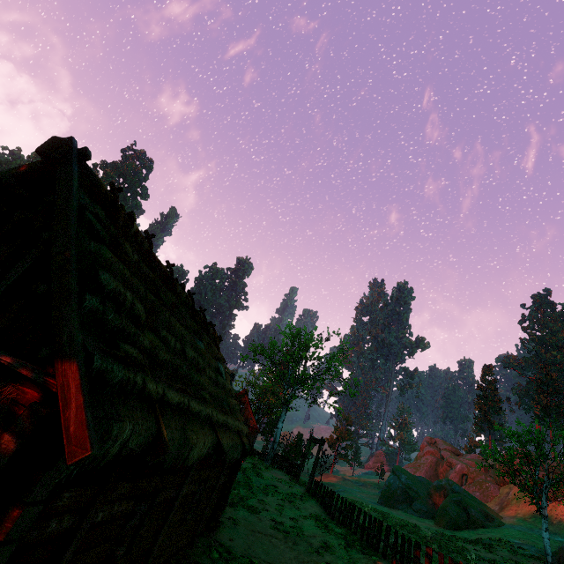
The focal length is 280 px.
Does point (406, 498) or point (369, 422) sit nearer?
point (406, 498)

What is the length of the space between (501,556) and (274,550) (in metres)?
22.4

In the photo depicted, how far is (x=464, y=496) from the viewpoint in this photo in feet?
110

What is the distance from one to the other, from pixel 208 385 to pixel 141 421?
17.5 feet

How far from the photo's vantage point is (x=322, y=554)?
40.0 ft

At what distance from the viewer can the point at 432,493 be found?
35531mm

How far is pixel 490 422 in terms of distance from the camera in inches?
1921

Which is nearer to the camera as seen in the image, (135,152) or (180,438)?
(180,438)

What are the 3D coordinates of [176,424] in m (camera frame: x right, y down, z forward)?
(-2.34, 3.16, 6.27)

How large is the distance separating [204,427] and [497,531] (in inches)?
1477

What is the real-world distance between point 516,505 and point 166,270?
48330 millimetres

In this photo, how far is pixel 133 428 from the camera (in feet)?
14.7

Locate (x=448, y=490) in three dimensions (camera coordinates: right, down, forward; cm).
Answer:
(2056, 2580, 3491)

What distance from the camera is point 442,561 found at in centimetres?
1038

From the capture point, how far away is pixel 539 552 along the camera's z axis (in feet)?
77.3

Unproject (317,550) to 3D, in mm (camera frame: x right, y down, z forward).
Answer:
(1581, 11887, 12492)

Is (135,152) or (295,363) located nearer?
(295,363)

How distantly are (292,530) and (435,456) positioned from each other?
48354mm

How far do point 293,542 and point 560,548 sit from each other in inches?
878

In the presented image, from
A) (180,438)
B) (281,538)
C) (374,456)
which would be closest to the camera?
(180,438)

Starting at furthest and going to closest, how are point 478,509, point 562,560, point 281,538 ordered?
point 478,509, point 562,560, point 281,538

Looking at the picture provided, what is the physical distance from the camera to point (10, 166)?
68.2 m

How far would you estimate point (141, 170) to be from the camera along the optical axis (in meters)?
78.6
